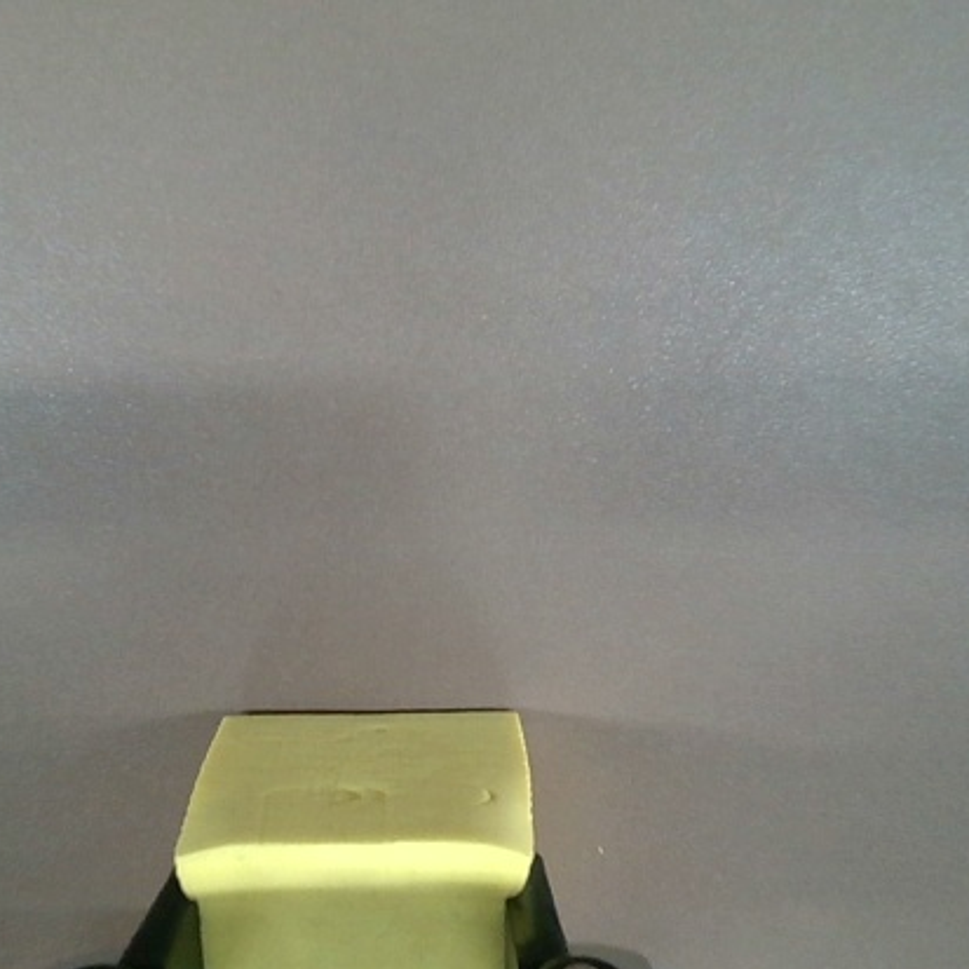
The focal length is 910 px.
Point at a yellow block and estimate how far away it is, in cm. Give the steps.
Location: (353, 845)
Endpoints: (202, 919), (503, 919)
Apparent size = 503 - 202 = 301 px
Actual size ≈ 4.5 cm
Depth = focal length * actual size / apparent size = 910 * 4.5 / 301 = 13.6 cm
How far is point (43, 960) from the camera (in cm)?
21.2
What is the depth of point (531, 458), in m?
0.19
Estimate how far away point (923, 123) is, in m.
0.17
